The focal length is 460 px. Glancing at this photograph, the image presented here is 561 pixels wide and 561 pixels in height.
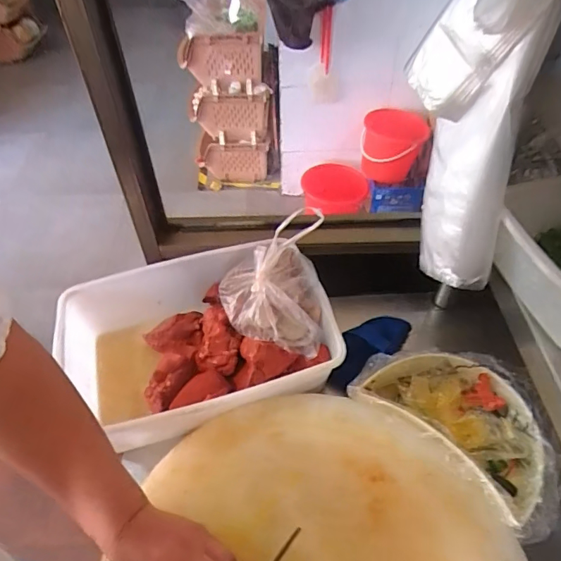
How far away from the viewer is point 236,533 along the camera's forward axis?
535mm

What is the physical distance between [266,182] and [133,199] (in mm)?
1726

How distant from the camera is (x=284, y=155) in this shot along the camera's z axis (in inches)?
91.48

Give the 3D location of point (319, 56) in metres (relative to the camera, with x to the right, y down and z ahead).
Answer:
(0.193, -1.105, 2.267)

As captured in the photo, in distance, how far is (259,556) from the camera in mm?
514

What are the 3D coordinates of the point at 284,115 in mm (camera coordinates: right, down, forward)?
(20, -834, 2335)

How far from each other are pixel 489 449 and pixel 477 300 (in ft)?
0.992

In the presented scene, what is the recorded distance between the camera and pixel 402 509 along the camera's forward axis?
550 mm

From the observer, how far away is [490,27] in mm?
537

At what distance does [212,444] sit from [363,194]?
5.647ft

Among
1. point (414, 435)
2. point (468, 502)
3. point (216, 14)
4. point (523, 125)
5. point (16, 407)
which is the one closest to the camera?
point (16, 407)

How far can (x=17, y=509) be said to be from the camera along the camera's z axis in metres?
0.672

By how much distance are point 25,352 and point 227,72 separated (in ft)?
6.172

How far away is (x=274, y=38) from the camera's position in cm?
217.0

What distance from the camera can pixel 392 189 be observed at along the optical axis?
6.671 ft

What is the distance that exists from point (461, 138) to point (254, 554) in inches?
21.42

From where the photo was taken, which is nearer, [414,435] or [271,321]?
[414,435]

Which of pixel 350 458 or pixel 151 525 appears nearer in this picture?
pixel 151 525

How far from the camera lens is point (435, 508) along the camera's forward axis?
54.8cm

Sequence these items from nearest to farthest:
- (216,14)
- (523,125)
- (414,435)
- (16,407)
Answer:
1. (16,407)
2. (414,435)
3. (523,125)
4. (216,14)

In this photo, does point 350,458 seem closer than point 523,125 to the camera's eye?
Yes

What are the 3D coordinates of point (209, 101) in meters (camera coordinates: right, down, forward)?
(-0.342, -0.865, 2.222)

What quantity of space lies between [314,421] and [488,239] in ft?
1.046
